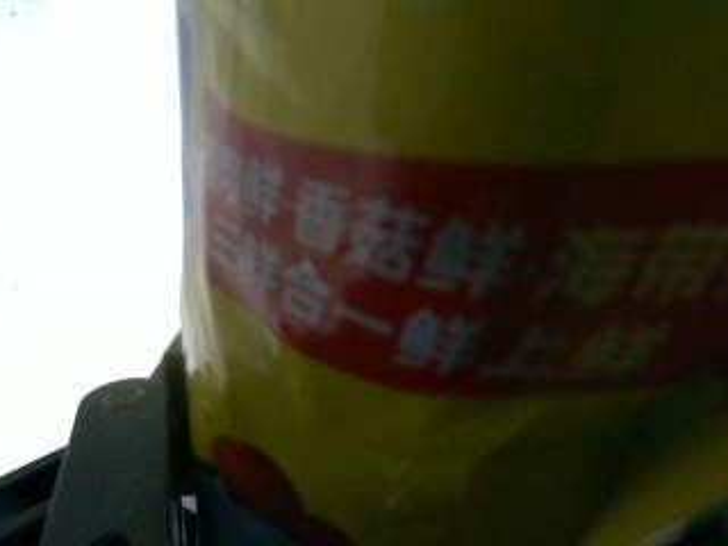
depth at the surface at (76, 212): 26 cm
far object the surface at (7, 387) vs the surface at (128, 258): the surface at (128, 258)
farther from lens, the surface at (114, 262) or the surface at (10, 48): the surface at (114, 262)
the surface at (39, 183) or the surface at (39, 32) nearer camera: the surface at (39, 32)
